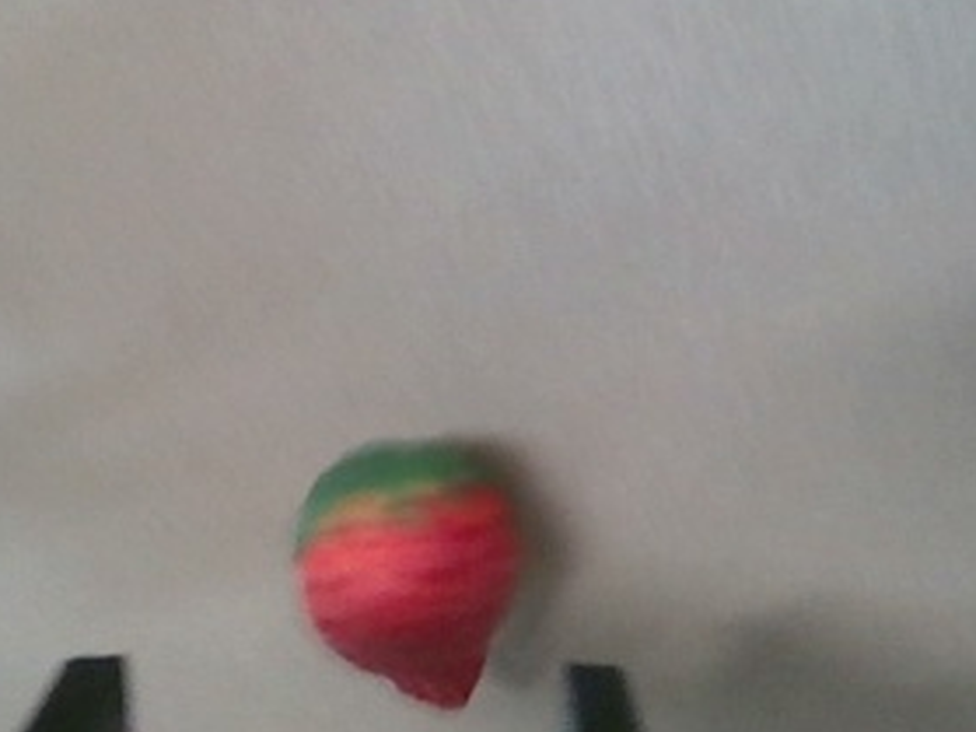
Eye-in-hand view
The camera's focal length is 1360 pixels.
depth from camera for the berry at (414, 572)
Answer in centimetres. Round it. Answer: 19 centimetres
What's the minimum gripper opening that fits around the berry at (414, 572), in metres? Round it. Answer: 0.03 metres
